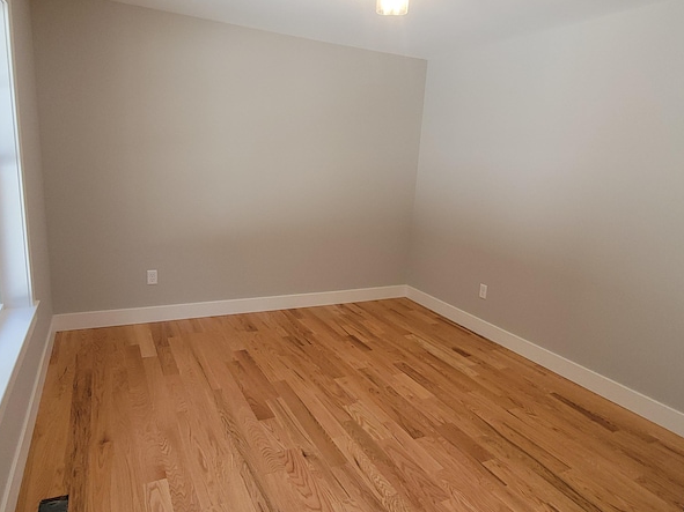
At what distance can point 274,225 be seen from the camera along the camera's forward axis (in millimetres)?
3862

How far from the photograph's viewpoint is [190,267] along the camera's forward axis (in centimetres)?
362

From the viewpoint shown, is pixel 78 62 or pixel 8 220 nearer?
pixel 8 220

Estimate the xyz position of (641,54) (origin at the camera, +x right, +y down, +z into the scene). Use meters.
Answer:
(1.65, -1.11, 2.57)

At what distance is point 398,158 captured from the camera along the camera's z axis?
4.26 metres

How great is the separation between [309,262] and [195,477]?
2.33 meters

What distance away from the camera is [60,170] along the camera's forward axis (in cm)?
311

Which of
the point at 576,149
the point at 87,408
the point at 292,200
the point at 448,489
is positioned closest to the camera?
the point at 448,489

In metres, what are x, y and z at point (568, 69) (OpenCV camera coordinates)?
(1.44, -1.18, 2.95)

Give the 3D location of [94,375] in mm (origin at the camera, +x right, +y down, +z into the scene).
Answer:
(-1452, 699, 2733)

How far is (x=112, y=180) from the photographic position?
326 cm

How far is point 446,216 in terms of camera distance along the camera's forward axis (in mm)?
4062

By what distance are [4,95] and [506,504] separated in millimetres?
2789

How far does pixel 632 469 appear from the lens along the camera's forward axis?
7.17 feet

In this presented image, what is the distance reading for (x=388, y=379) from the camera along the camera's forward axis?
114 inches

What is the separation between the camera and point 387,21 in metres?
3.06

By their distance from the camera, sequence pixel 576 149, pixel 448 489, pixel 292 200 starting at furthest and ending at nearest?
pixel 292 200 → pixel 576 149 → pixel 448 489

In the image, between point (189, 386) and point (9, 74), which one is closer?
point (9, 74)

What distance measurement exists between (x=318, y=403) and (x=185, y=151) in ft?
6.81

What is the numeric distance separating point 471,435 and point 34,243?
2.53m

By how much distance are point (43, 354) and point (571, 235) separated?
328 centimetres

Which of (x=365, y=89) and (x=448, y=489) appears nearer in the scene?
(x=448, y=489)

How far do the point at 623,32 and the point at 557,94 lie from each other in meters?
0.49
